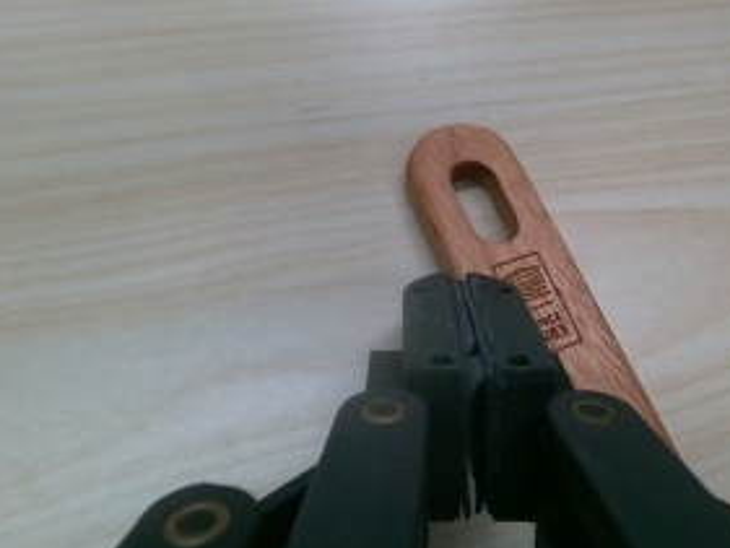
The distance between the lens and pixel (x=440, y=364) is 76mm.
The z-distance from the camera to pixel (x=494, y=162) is 127mm.
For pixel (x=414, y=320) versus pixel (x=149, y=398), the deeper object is pixel (x=149, y=398).
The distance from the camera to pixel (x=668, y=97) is 143mm.
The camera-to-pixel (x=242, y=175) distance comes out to 130mm.
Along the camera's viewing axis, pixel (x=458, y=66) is 144mm out.
